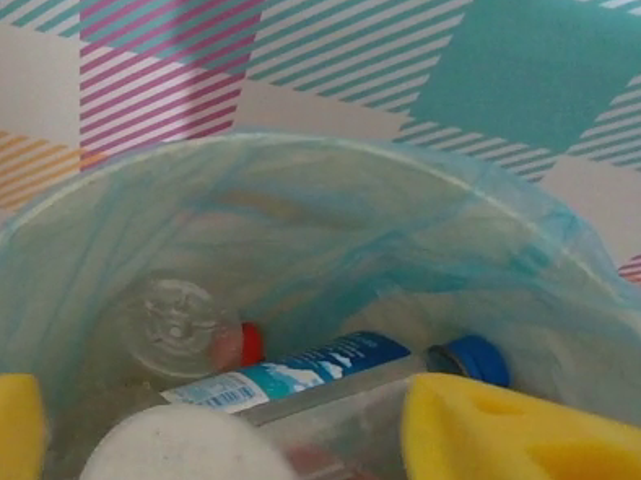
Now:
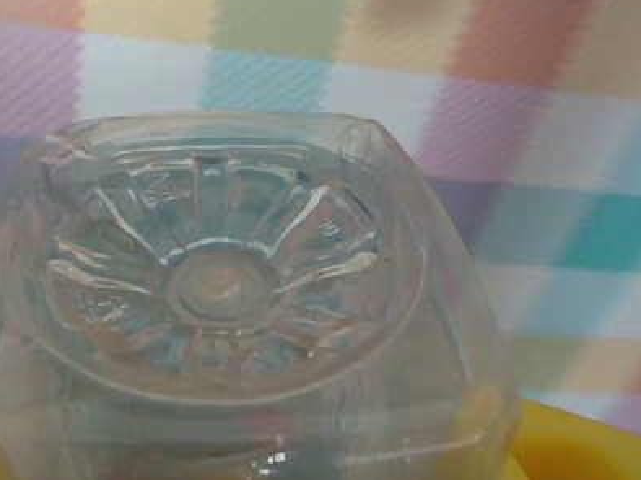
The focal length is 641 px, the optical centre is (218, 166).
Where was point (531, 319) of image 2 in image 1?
out of view
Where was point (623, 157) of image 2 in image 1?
out of view
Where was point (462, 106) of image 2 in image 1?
out of view
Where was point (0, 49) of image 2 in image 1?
out of view
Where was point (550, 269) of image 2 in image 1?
out of view
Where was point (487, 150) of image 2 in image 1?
out of view
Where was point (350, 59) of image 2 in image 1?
out of view
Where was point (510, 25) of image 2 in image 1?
out of view
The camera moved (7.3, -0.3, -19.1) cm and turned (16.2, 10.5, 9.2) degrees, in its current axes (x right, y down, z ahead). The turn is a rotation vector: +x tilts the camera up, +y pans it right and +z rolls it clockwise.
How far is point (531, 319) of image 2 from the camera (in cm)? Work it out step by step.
Match in image 1: out of view, so can't triangulate
Depth ~ 62.8 cm
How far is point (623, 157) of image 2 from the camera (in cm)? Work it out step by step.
Match in image 1: out of view, so can't triangulate
Depth ~ 52.5 cm
